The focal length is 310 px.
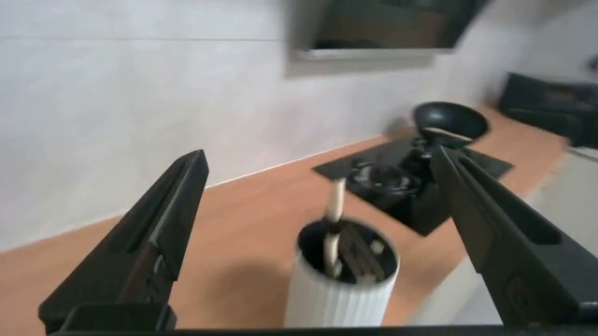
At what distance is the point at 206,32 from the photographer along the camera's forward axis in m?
0.714

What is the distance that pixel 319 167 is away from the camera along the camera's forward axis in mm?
1061

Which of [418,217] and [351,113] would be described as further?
[351,113]

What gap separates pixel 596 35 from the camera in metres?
1.326

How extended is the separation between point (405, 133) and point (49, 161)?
53.98 inches

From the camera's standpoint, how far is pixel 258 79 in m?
0.867

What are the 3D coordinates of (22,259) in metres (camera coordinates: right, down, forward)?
(-0.507, 0.161, 0.549)

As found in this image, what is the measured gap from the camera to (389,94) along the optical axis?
1318mm

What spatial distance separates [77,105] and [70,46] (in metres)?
0.115

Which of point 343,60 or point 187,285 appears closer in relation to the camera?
point 187,285

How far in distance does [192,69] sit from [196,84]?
0.038 meters

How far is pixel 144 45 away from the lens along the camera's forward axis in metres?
0.645

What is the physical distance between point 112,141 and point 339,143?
830 mm

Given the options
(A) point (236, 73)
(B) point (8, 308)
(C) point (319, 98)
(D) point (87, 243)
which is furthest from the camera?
(C) point (319, 98)

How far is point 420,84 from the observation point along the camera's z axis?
1.394m

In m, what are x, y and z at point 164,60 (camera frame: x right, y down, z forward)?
(-0.304, -0.253, 0.685)

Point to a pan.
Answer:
(451,119)

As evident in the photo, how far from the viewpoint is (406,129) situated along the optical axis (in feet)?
5.075
